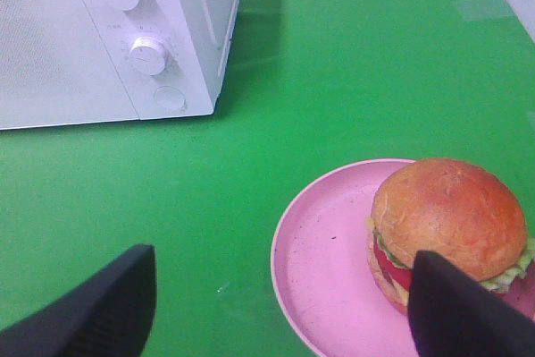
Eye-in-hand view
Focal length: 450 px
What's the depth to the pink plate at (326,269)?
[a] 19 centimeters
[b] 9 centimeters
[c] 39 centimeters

c

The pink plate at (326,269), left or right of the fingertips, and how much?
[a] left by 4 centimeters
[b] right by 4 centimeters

b

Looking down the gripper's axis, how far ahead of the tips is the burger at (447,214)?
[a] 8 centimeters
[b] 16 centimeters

b

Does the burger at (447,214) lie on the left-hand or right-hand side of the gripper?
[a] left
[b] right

b

